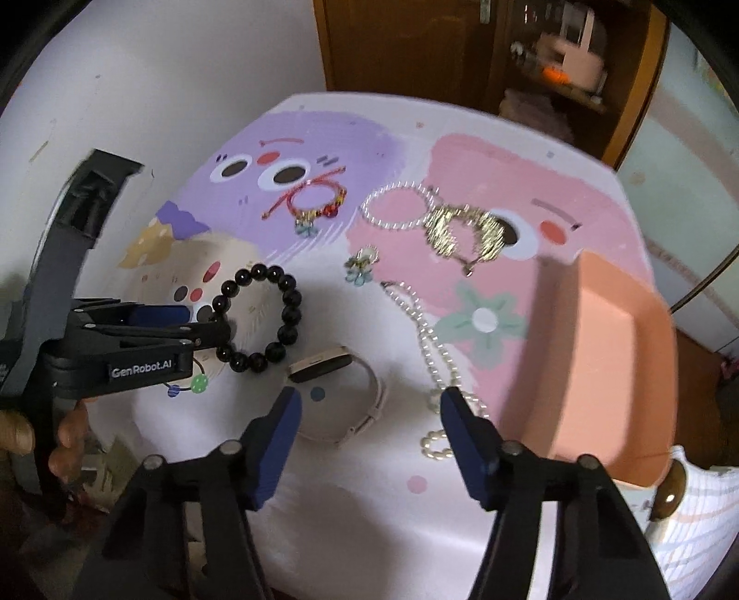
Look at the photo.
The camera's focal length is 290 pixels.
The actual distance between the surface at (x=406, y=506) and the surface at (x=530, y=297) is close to nineteen centimetres.
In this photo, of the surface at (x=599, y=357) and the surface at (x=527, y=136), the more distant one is the surface at (x=527, y=136).
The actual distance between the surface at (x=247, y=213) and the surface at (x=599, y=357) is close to thirty-eight centimetres.
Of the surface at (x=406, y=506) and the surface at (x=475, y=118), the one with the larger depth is the surface at (x=475, y=118).
